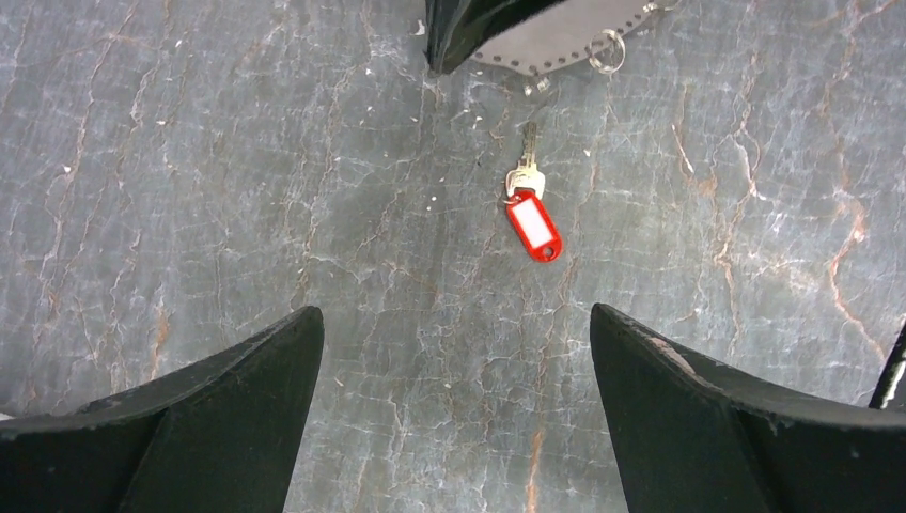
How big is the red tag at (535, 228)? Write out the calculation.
Real span: about 4.8 cm
Edge pixels: (516, 193), (553, 259)
Span in the image = sqrt((553 - 516)^2 + (259 - 193)^2) = 76 px
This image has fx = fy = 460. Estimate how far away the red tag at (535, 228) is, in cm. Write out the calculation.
Depth = focal length * real span / span in the image = 460 * 4.8 / 76 = 29.1 cm
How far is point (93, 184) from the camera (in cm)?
33.1
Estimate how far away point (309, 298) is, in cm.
30.8
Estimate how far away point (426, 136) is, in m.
0.308
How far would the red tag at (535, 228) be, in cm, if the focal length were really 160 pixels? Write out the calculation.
Depth = focal length * real span / span in the image = 160 * 4.8 / 76 = 10.1 cm
